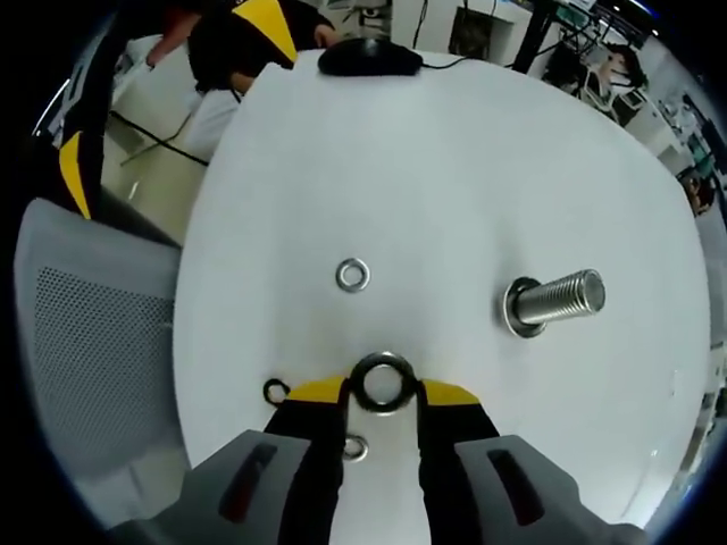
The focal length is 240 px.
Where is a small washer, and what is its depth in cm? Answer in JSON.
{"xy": [351, 275], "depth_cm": 13.7}
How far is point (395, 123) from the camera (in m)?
0.165
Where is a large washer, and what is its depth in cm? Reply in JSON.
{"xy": [384, 384], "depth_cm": 12.2}
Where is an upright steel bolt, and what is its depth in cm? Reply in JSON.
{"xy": [552, 302], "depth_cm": 8.5}
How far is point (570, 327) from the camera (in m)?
0.126
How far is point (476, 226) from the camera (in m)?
0.143
